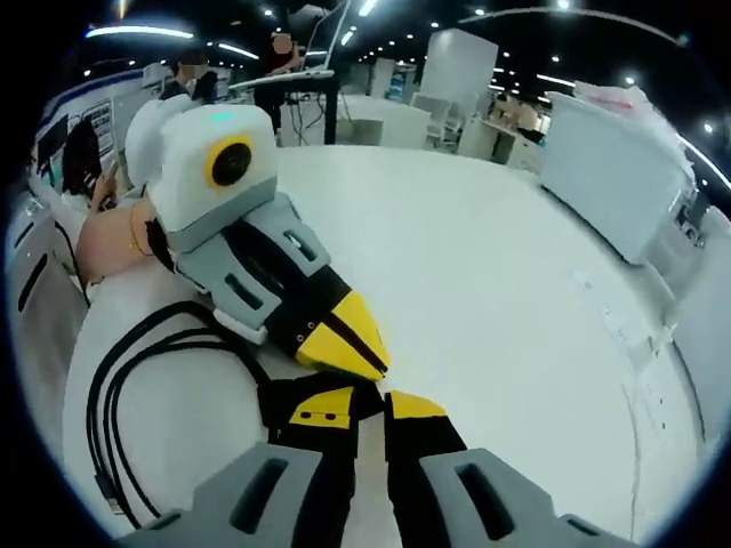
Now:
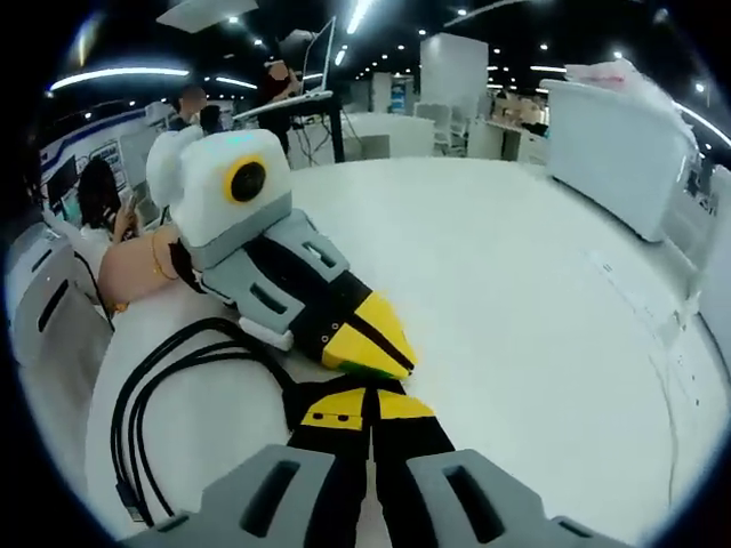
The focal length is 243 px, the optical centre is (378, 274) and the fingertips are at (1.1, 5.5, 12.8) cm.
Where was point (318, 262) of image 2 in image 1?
[298, 253]
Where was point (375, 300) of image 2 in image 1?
[353, 300]
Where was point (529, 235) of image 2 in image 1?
[513, 245]
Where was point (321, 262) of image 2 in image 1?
[302, 254]
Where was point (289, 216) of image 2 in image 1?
[273, 200]
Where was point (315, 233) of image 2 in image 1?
[298, 221]
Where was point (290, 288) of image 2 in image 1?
[267, 281]
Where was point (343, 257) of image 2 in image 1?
[324, 250]
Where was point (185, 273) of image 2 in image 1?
[161, 253]
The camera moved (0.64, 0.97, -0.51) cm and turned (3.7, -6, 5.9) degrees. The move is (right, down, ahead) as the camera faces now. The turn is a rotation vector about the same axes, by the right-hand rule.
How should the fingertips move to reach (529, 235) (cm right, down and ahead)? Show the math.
Match in image 1: (513, 245)
Lens distortion: too large to triangulate
Depth ≈ 25.6 cm
Right of the camera ≈ 18.7 cm
Down from the camera ≈ -4.8 cm
From the fingertips = (right, down, depth) − fingertips = (18.7, -4.8, 25.6) − (1.1, 5.5, 12.8) = (17.6, -10.3, 12.8) cm
Between the fingers? no
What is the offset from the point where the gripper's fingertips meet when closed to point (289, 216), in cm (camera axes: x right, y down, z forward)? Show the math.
Match in image 1: (273, 200)
Lens distortion: small
Corrected for the turn = (273, 200) rotated by (-3.7, 6, -5.9) degrees = (298, 229)
Disparity in y = 229 − 216 = 13 px
Pixels from centre = 229 − 274 = -45 px
Depth = (focal length × move down − pixels from centre × move ahead) ÷ disparity = (243 × 0.97 − (-45) × (-0.51)) ÷ 13 = (235.71 − 22.95) ÷ 13 = 212.76 ÷ 13 = 16.4 cm
Right of the camera ≈ -6.4 cm
Down from the camera ≈ -4.2 cm
From the fingertips = (right, down, depth) − fingertips = (-6.4, -4.2, 16.4) − (1.1, 5.5, 12.8) = (-7.5, -9.7, 3.6) cm
Between the fingers? no
